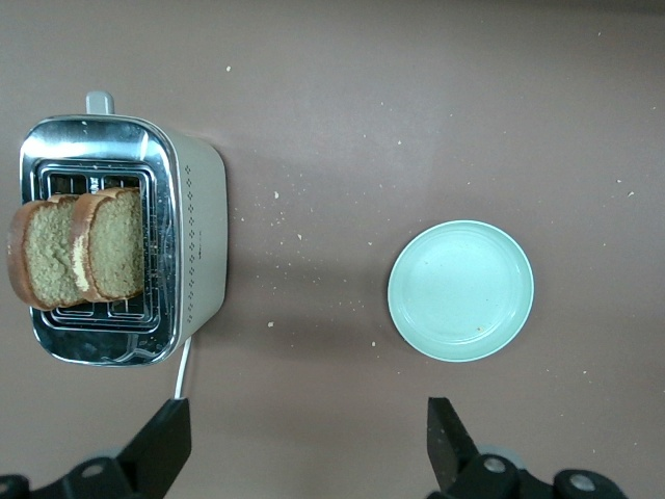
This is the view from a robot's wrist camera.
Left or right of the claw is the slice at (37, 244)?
Left.
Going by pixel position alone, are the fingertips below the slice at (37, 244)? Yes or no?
Yes.
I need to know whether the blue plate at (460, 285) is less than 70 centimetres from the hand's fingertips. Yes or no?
Yes.
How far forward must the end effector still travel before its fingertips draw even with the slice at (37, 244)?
About 19.2 centimetres.
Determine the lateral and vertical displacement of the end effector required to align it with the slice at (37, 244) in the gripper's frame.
Left by 25.2 centimetres and up by 5.4 centimetres.
